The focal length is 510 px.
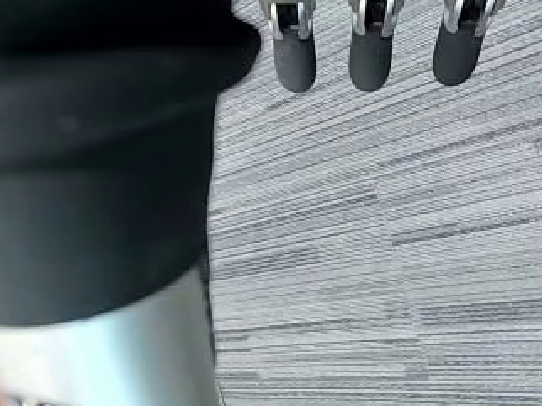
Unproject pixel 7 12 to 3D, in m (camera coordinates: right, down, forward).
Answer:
(-0.023, -0.017, 0.049)

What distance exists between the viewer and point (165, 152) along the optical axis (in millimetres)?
63

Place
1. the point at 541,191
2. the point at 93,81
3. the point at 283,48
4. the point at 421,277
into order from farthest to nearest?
the point at 421,277 → the point at 541,191 → the point at 283,48 → the point at 93,81

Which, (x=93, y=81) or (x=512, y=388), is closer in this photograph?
(x=93, y=81)

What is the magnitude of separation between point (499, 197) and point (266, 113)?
0.374 metres

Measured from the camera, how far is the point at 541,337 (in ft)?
1.920

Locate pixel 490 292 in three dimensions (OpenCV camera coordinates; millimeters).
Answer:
(279, 114, 617)

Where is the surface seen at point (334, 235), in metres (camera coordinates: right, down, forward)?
(0.095, 0.048, 0.757)

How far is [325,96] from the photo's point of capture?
0.723 metres

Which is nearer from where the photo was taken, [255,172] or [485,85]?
[485,85]

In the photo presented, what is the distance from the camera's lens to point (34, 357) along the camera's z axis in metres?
0.069

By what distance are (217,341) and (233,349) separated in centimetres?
3.7

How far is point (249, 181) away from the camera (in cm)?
84.3

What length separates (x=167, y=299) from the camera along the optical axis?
0.235ft

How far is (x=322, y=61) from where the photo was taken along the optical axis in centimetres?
71.3

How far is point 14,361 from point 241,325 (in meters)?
0.863

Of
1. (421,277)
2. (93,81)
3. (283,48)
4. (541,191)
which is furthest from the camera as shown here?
(421,277)

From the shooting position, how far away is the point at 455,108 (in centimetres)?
60.3

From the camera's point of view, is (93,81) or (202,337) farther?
(202,337)

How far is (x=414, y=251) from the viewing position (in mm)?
675

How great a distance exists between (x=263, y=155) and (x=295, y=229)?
0.129m

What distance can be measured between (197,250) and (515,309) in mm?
625
